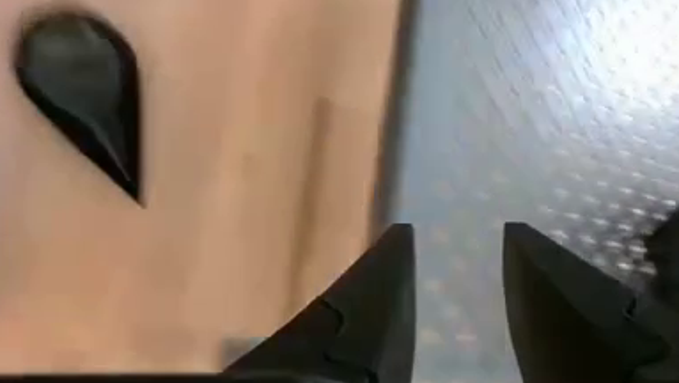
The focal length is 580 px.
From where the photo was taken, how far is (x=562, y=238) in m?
0.210

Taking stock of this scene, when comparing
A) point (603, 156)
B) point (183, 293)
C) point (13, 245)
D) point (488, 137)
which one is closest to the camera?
point (488, 137)

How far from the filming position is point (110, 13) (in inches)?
11.57

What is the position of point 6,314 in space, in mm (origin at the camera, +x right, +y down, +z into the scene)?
(-140, 52, 269)

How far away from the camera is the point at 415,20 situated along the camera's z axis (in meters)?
0.188

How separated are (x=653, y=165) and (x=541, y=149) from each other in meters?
0.069

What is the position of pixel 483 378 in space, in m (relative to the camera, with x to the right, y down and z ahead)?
(0.048, 0.061, 0.188)

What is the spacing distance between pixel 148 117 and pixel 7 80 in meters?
0.059

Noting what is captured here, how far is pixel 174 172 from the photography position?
303mm

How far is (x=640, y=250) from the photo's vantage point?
23.0cm

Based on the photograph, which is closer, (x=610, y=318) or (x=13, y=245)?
(x=610, y=318)

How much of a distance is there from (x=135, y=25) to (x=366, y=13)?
13.5 cm

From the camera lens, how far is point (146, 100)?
299 mm

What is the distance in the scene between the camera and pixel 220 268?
1.015 ft

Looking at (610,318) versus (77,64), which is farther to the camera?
(77,64)

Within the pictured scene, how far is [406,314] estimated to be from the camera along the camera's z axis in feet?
0.272

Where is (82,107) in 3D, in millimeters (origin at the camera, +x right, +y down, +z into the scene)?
(-115, -39, 276)

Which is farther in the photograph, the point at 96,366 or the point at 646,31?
the point at 96,366

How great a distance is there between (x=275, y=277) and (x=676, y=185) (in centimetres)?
20.7

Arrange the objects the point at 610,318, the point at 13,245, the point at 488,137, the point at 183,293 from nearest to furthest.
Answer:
1. the point at 610,318
2. the point at 488,137
3. the point at 13,245
4. the point at 183,293

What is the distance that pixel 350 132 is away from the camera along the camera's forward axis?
0.347 metres
